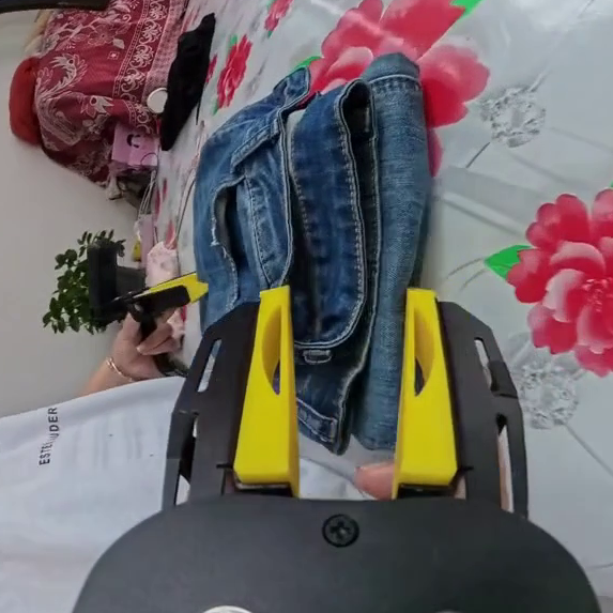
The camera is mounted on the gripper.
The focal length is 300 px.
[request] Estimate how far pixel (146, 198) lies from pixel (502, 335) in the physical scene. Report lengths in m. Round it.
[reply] ~1.49m
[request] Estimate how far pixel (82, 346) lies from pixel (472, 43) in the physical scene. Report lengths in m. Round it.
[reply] ~1.78m
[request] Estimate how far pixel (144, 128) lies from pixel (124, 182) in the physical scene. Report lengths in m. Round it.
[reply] ~0.33m
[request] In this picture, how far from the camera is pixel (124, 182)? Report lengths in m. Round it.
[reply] ~1.27m
